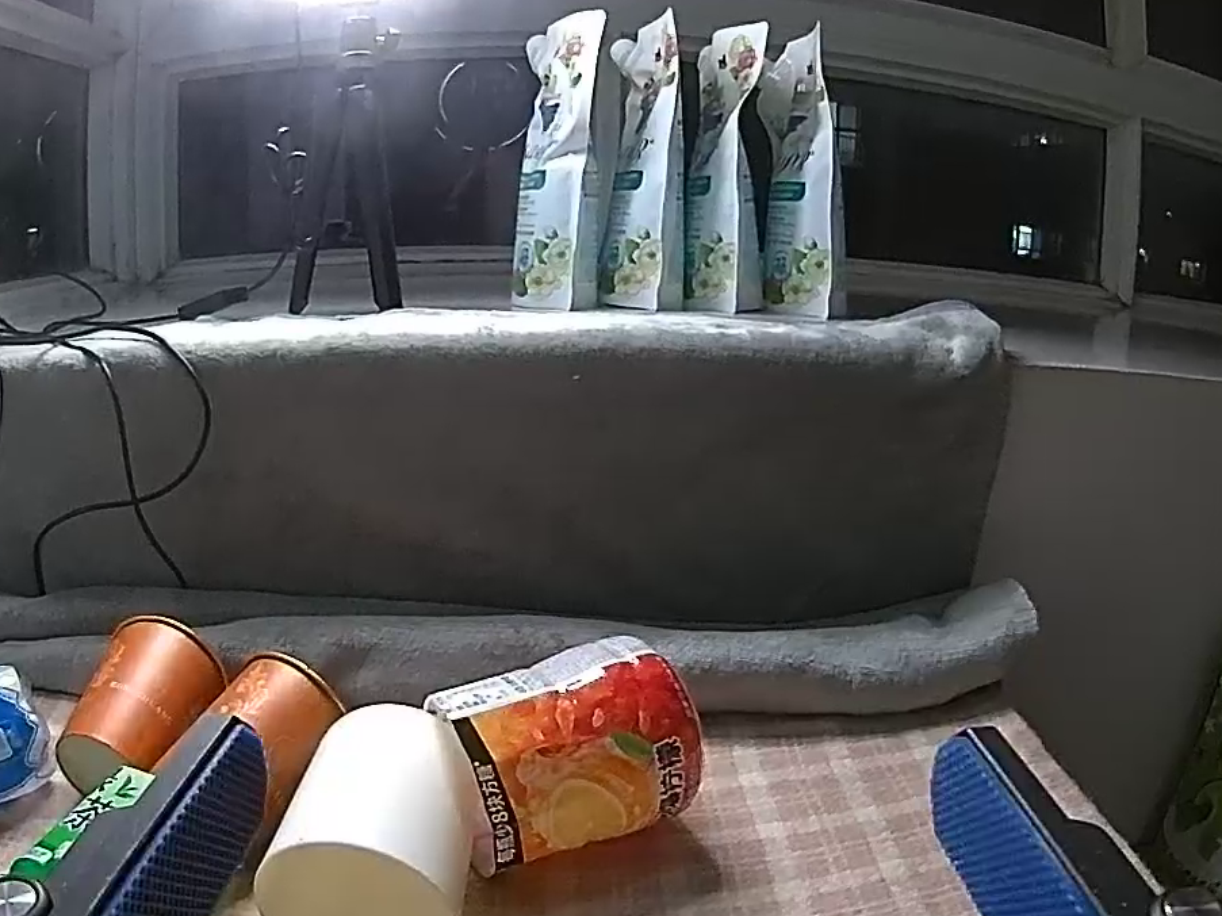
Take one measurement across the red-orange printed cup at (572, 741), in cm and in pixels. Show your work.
True size ≈ 7.7 cm
Opposite edges: (546, 660), (605, 841)
Size in pixels = √((605 - 546)² + (841 - 660)²) = 190 px
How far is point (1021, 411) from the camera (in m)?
0.459
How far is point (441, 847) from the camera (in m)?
0.266
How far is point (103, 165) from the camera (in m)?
1.005
